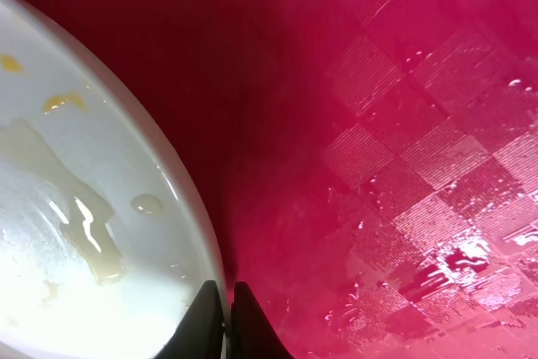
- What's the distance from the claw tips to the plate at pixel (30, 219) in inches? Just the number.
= 2.7
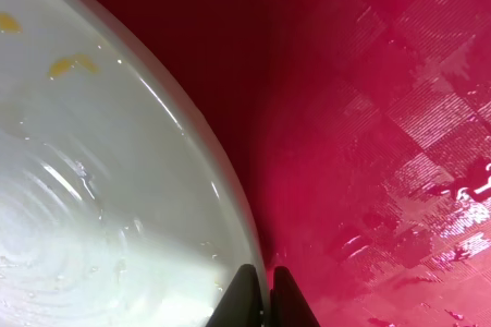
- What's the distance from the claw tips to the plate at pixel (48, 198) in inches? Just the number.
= 2.6
